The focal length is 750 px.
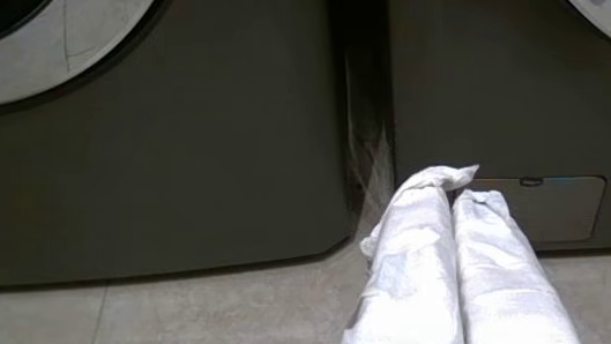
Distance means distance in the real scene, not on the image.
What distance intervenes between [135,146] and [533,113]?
0.387 m

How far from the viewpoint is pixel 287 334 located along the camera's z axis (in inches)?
34.26

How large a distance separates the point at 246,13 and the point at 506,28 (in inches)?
8.74

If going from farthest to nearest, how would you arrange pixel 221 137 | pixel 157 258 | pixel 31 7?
pixel 157 258 → pixel 221 137 → pixel 31 7

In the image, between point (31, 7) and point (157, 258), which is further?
point (157, 258)

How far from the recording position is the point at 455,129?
749 mm

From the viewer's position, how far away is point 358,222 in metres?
0.938

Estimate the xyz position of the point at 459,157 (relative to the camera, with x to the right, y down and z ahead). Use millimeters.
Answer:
(155, -15, 774)

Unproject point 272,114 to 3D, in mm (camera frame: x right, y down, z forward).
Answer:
(-33, -55, 752)

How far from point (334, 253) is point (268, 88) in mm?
281

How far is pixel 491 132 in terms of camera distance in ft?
2.454

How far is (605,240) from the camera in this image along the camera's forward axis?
0.860 metres

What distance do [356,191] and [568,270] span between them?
27.1cm

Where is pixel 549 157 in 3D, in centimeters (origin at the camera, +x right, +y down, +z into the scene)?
(24.8, -1.6, 76.6)

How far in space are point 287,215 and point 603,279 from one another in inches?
14.96

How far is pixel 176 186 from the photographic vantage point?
815mm

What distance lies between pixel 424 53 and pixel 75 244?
44.8 centimetres

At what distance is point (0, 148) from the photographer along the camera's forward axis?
0.768 m

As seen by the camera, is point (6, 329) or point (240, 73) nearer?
point (240, 73)

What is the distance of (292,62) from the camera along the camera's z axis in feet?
2.339

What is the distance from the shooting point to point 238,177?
0.808 metres

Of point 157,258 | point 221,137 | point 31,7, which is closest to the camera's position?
point 31,7

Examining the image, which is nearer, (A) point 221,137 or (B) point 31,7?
(B) point 31,7
